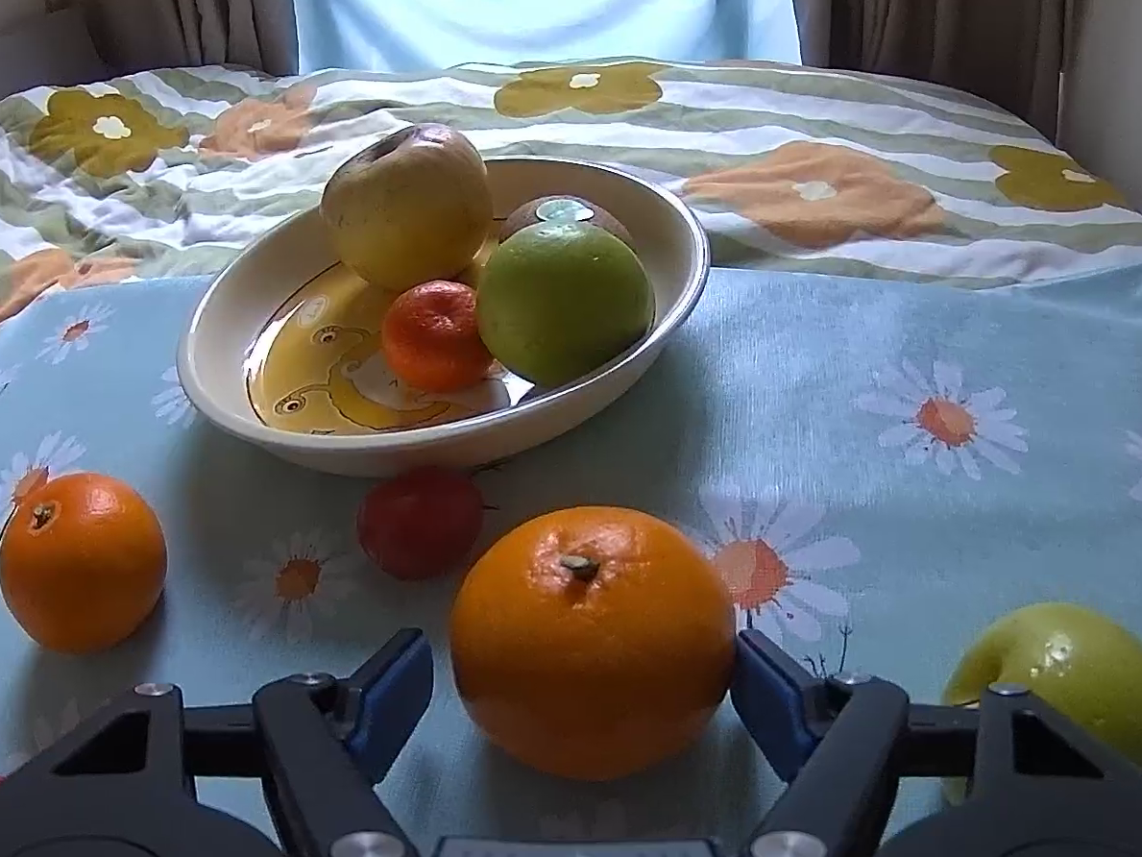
What depth does the camera see the large orange at pixel x=590, y=630 at in centimetres?
11.6 cm

What's the minimum gripper opening that fits around the large orange at pixel x=590, y=630 in centimetres?
5.1 cm

Checking: how far is the cream bowl from my camera right now in centimetres?
26.0 cm

How distant is the large orange at pixel x=590, y=630 from the cream bowl at pixel x=221, y=331 in centimetres?
21.9 cm

